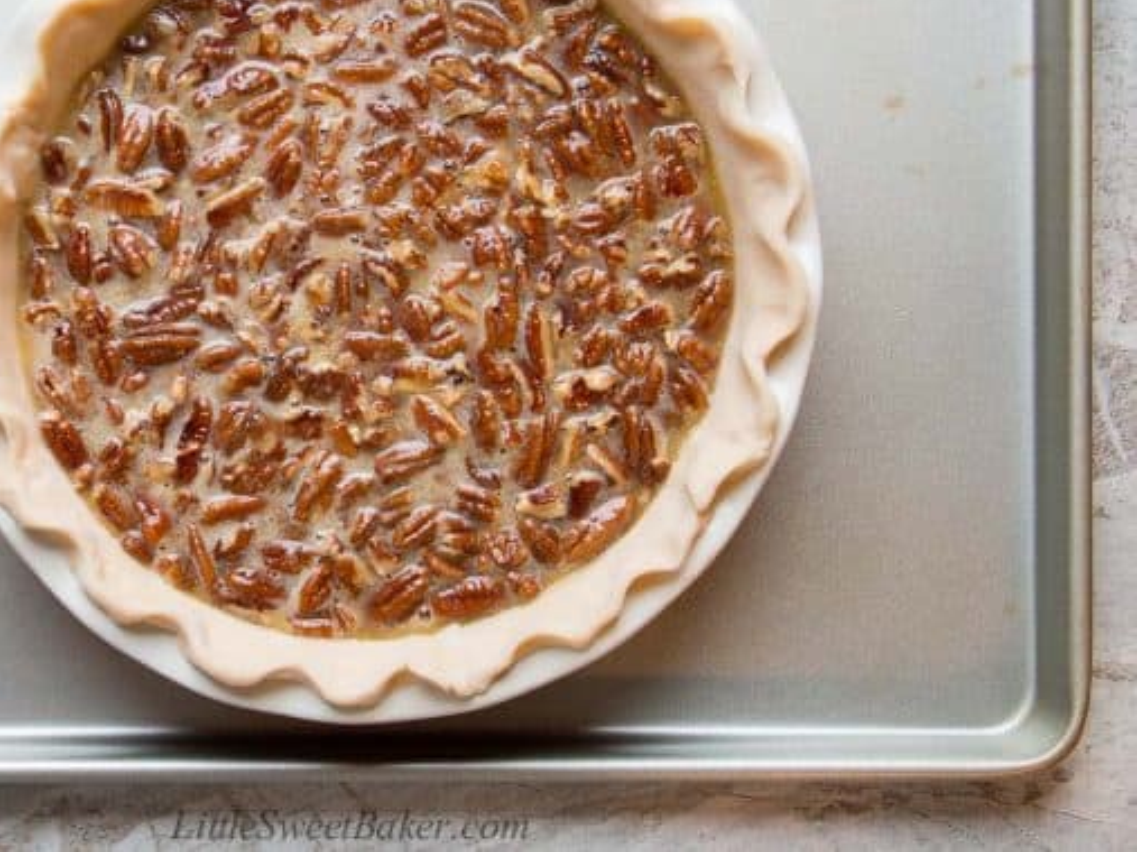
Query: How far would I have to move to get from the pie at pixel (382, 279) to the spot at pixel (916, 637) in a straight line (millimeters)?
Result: about 204 millimeters
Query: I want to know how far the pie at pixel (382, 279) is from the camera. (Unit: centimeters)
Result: about 68.4 centimeters
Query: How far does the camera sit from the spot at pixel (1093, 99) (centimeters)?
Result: about 73.0 centimeters
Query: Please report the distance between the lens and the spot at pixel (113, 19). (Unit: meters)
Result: about 0.684 meters
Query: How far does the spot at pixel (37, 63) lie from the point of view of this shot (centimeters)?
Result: about 67.0 centimeters
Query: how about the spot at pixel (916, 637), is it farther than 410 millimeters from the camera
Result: yes
